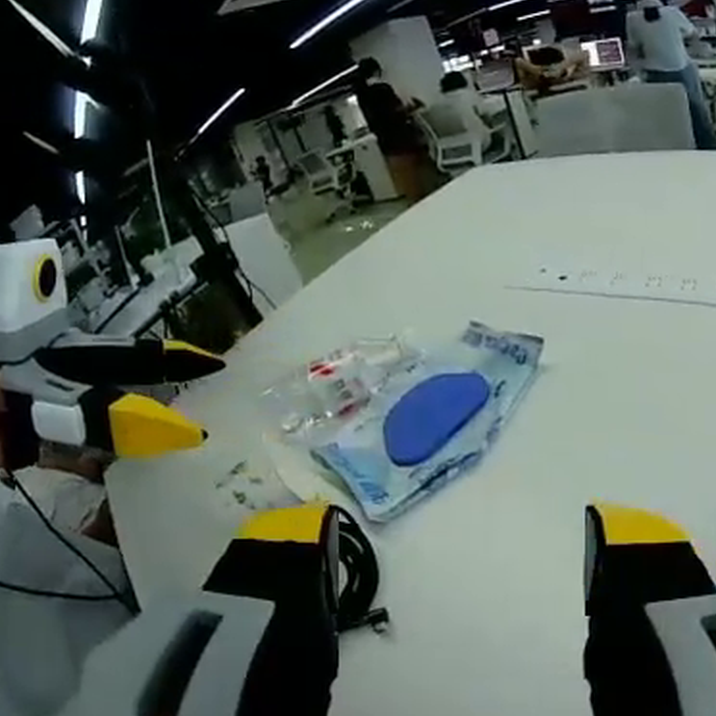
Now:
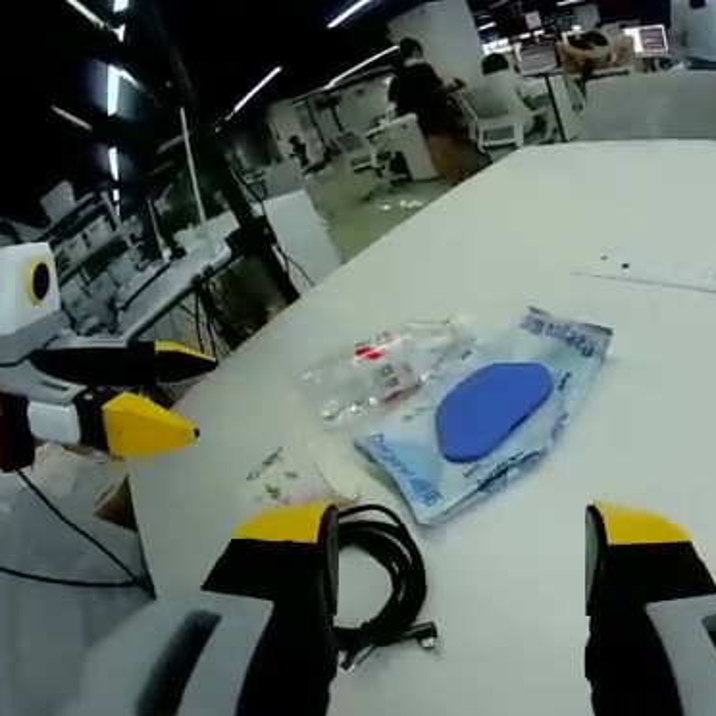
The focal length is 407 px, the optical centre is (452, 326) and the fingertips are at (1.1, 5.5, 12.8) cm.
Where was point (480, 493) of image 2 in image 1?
[422, 492]
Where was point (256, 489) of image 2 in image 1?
[225, 496]
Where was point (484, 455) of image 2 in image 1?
[426, 458]
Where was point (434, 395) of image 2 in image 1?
[382, 406]
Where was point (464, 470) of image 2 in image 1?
[408, 472]
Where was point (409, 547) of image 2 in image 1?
[362, 542]
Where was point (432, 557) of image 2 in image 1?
[382, 550]
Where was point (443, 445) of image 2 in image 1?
[390, 450]
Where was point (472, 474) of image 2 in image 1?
[415, 475]
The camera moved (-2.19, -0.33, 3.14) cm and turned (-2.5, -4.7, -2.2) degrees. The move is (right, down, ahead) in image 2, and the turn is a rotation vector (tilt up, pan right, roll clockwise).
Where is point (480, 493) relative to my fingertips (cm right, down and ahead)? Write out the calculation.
Same point in image 1: (422, 492)
Lens distortion: too large to triangulate
Depth ≈ 26.3 cm
Right of the camera ≈ 1.9 cm
Down from the camera ≈ 11.5 cm
From the fingertips = (right, down, depth) − fingertips = (1.9, 11.5, 26.3) − (1.1, 5.5, 12.8) = (0.8, 6.0, 13.5) cm
Is that point where the fingertips would close? no
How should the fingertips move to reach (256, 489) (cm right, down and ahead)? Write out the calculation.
Same point in image 1: (225, 496)
Lens distortion: too large to triangulate
Depth ≈ 26.6 cm
Right of the camera ≈ -14.9 cm
Down from the camera ≈ 12.5 cm
From the fingertips = (right, down, depth) − fingertips = (-14.9, 12.5, 26.6) − (1.1, 5.5, 12.8) = (-16.0, 7.0, 13.8) cm
Is that point where the fingertips would close? no
